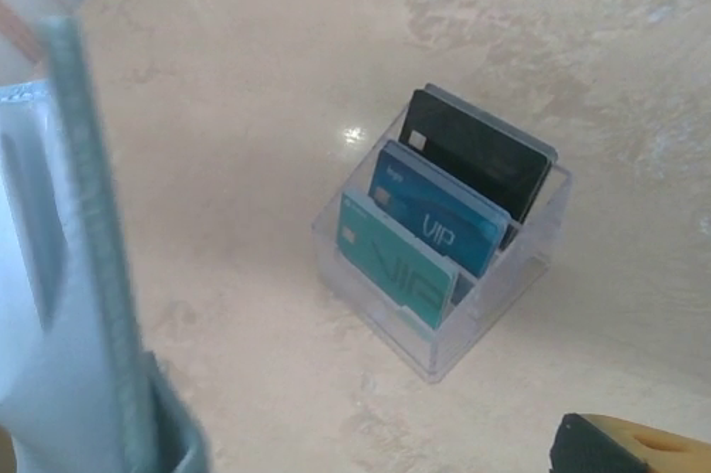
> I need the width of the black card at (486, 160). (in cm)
I'd put it at 3.7 centimetres.
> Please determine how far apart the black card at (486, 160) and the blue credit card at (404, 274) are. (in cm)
About 7.3 centimetres, straight-line.
